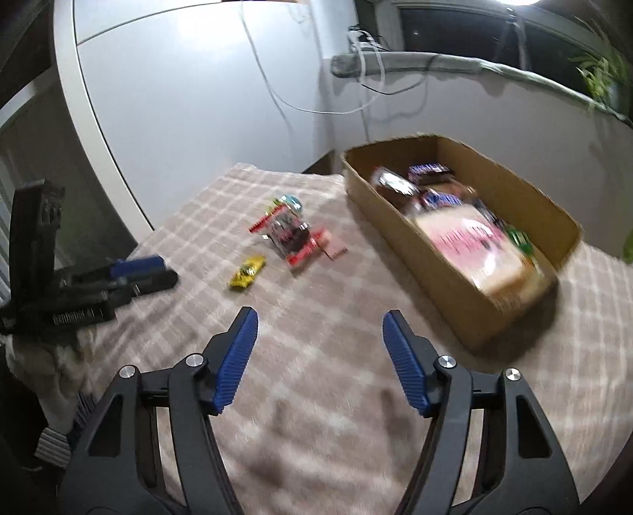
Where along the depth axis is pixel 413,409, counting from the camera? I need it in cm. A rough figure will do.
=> It's roughly 13 cm from the lens.
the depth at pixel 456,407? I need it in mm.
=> Close to 50 mm.
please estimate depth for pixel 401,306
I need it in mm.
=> Estimated at 194 mm.
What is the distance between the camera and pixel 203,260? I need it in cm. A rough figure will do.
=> 28 cm, roughly.
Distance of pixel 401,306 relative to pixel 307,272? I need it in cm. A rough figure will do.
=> 10 cm or so.
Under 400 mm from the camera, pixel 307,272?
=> yes
